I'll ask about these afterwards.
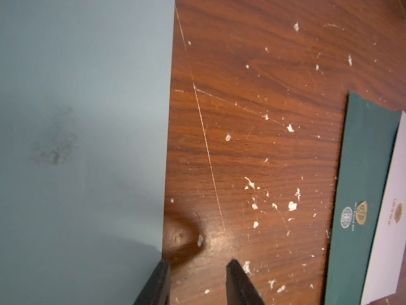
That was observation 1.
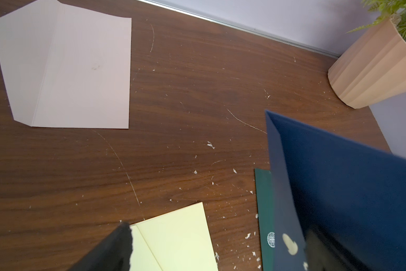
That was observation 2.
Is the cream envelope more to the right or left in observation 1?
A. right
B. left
A
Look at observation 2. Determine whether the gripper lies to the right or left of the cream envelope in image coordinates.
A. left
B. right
B
